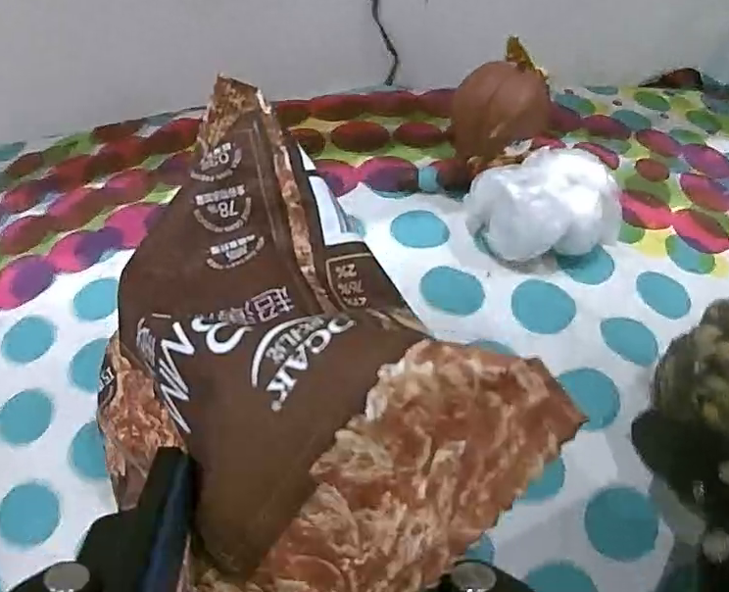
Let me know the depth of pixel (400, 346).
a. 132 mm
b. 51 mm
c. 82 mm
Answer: c. 82 mm
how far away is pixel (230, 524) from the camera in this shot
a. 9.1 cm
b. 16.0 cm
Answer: a. 9.1 cm
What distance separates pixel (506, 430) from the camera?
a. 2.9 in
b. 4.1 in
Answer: a. 2.9 in
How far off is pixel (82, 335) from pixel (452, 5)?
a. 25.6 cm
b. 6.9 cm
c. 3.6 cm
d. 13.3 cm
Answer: a. 25.6 cm
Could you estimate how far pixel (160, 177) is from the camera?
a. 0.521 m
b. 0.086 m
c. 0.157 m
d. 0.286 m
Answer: d. 0.286 m
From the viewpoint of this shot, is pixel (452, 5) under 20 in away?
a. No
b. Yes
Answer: b. Yes
